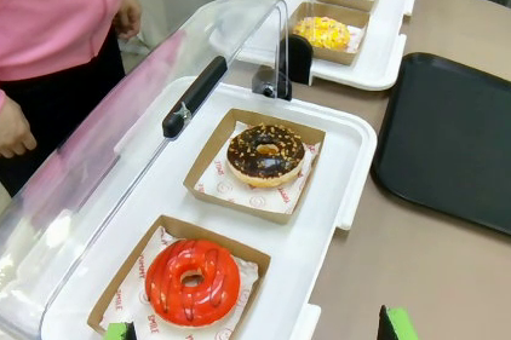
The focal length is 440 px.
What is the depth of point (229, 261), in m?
0.425
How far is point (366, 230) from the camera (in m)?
0.485
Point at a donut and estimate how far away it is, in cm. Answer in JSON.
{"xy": [188, 301], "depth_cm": 40.0}
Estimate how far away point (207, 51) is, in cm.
38.5
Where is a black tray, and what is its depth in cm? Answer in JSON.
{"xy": [461, 145], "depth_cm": 56.2}
